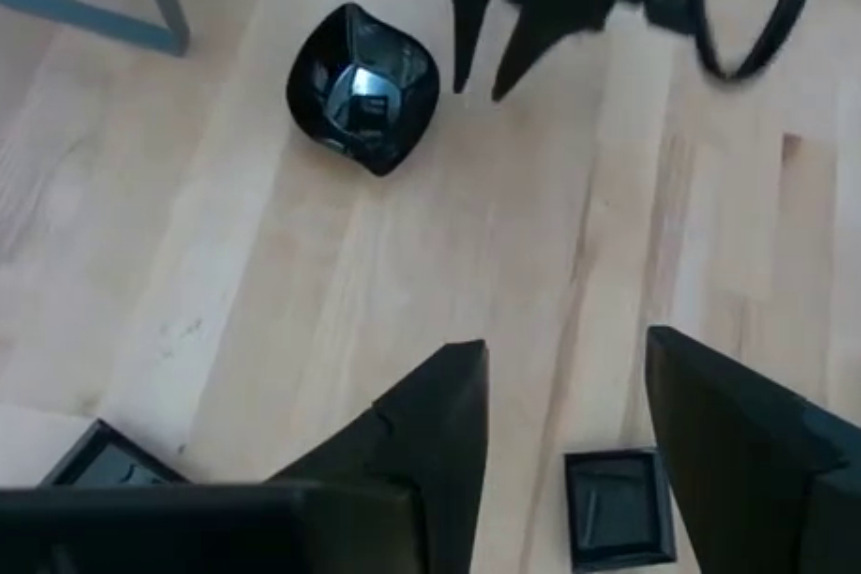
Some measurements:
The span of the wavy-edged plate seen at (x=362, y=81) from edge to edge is 81 mm.
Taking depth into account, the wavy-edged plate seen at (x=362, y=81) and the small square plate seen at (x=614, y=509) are 280 mm apart.
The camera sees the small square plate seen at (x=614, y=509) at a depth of 341 mm.
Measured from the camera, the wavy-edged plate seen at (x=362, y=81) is 343 mm away.
